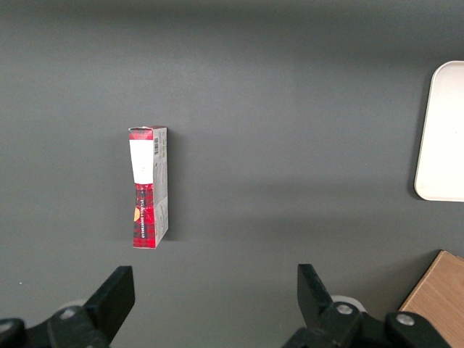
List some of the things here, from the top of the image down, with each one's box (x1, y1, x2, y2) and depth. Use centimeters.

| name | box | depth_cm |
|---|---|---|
| white tray | [415, 61, 464, 202] | 54.9 |
| red white box | [129, 126, 168, 249] | 43.7 |
| brown wooden block | [399, 251, 464, 348] | 54.5 |

